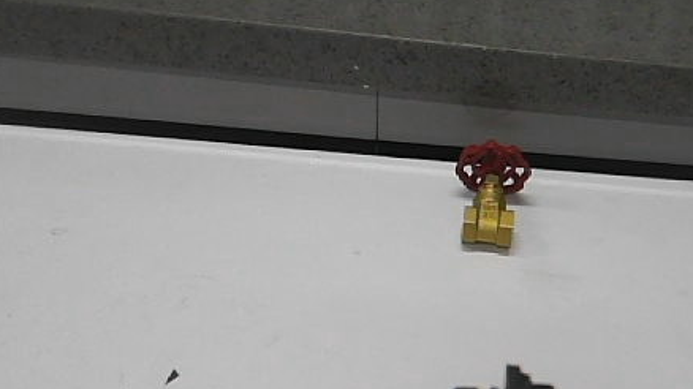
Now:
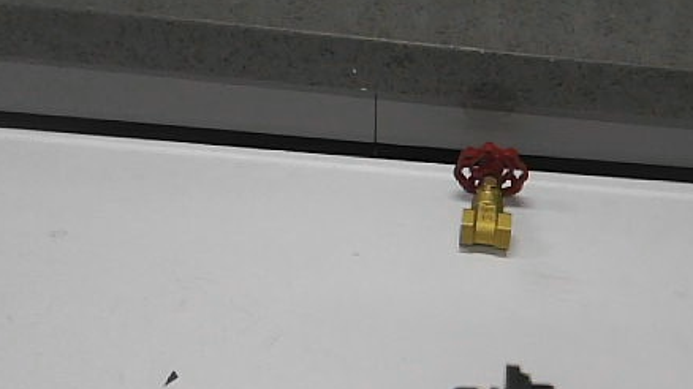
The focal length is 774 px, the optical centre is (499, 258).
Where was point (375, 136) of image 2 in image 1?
[377, 134]
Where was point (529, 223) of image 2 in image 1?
[531, 221]
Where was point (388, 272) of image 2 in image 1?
[390, 270]
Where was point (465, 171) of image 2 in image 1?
[468, 169]
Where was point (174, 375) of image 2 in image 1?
[175, 374]
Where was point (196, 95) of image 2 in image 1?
[197, 92]
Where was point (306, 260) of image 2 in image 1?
[307, 258]
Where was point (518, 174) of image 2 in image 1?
[520, 172]
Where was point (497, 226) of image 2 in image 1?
[500, 225]
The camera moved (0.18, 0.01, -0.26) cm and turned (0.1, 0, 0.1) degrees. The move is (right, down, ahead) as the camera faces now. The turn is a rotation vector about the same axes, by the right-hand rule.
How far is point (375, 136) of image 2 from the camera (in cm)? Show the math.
Match in image 1: (377, 134)
Lens distortion: small
Without the rotation = (377, 134) rotated by (-0.1, 0, -0.1) degrees = (377, 136)
Disparity in x = 377 - 375 = 2 px, too small to triangulate
Depth ≈ 59.6 cm
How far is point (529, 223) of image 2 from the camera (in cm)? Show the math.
Match in image 1: (531, 221)
Lens distortion: small
Without the rotation = (531, 221) rotated by (-0.1, 0, -0.1) degrees = (531, 222)
Disparity in x = 531 - 529 = 2 px, too small to triangulate
Depth ≈ 55.2 cm
